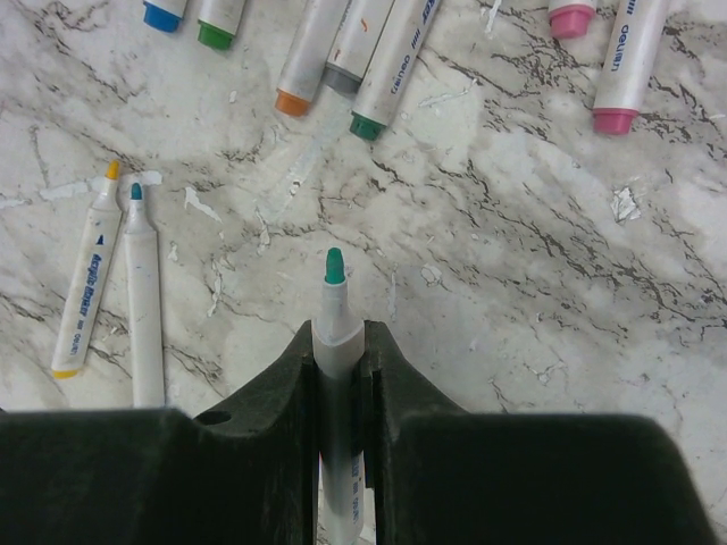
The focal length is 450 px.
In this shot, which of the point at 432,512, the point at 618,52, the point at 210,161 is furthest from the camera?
the point at 210,161

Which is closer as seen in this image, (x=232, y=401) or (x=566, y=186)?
(x=232, y=401)

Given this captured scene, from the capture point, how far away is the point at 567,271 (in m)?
0.157

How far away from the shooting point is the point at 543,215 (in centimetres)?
15.3

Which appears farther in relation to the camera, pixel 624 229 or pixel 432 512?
pixel 624 229

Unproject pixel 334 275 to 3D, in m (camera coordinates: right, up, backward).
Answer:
(-0.007, 0.000, -0.108)

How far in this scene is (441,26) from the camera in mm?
144

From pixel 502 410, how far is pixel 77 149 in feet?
0.674

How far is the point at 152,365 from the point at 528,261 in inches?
6.53

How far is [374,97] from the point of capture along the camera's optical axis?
0.143 metres

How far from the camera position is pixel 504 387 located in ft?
0.571

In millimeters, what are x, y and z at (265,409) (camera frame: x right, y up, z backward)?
(-17, -23, -77)

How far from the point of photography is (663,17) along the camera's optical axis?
0.413 feet

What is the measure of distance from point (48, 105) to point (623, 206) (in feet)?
0.737

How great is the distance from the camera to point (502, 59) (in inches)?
5.62

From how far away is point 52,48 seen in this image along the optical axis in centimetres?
17.5

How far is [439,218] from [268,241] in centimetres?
6.8

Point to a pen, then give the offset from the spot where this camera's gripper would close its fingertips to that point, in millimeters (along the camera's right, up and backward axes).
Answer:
[335,312], offset (0, 9, 42)
